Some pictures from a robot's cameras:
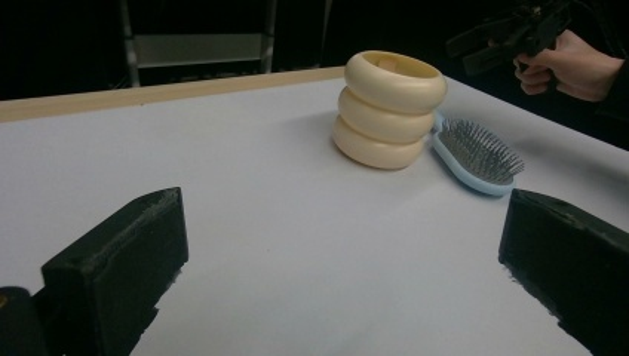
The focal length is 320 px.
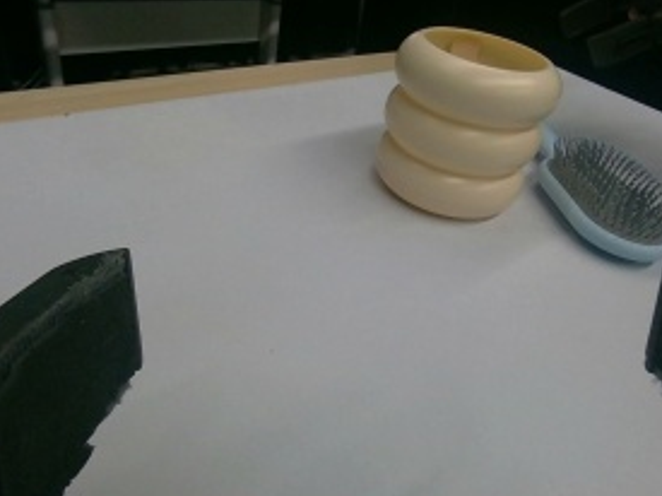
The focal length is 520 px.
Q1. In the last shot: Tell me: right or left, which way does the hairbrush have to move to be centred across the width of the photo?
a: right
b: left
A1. b

